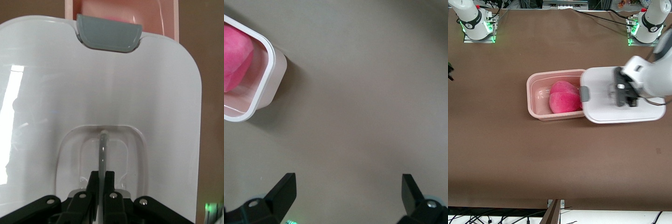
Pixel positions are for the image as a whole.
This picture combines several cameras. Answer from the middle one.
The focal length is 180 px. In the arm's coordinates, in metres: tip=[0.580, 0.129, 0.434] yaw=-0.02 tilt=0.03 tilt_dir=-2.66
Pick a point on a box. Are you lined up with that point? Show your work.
Box: at (270, 65)
Going straight down, the gripper lands at: (362, 113)
Error right in the picture ≈ -0.220 m
Error up in the picture ≈ 0.140 m
Picture right, in the arm's axes = (cos(yaw), sin(yaw)) = (cos(-0.02), sin(-0.02)) = (1.000, -0.020)
Picture up, in the arm's axes = (-sin(yaw), cos(yaw)) = (0.020, 1.000)
Move = error right × picture right + error up × picture up = -0.220 × (1.000, -0.020) + 0.140 × (0.020, 1.000) = (-0.217, 0.144) m
Goal = tip + move = (0.580, 0.129) + (-0.217, 0.144) = (0.363, 0.273) m
Length of the move = √((-0.217)² + 0.144²) = 0.260 m
Lined up (within 0.02 m)? 0.260 ≥ 0.02, so no
